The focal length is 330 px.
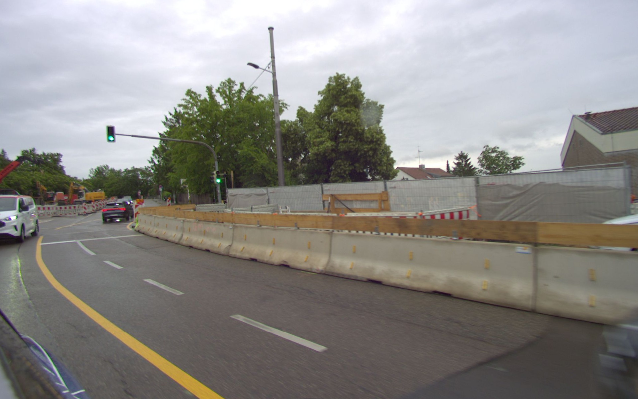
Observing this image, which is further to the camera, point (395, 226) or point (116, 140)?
point (116, 140)

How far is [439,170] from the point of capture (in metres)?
77.5

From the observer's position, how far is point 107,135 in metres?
20.4

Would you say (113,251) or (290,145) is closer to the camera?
(113,251)

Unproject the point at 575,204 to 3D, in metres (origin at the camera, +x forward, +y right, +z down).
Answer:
(8.42, 6.64, 0.15)

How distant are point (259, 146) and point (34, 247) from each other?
17.3 metres

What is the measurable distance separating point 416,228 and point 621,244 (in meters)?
2.51

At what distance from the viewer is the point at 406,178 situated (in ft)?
39.5

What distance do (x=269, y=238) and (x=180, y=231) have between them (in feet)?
17.5

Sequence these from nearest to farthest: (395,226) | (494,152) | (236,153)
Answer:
1. (395,226)
2. (236,153)
3. (494,152)

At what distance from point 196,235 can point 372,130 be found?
954 centimetres

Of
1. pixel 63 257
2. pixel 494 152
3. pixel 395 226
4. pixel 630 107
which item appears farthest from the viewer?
pixel 494 152

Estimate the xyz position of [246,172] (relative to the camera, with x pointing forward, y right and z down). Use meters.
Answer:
(29.65, -6.03, -2.25)

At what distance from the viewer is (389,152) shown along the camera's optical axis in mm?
17480

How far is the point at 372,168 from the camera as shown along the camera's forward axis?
17584 mm

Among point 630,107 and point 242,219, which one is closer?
point 242,219

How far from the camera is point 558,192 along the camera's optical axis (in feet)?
28.3

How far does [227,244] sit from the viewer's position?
9.12 meters

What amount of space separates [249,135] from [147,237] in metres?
19.3

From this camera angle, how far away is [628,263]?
3.78 m

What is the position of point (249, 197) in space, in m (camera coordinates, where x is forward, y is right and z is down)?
(18.37, -3.56, -0.05)

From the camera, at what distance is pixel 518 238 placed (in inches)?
180

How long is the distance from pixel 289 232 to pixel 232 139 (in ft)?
81.6
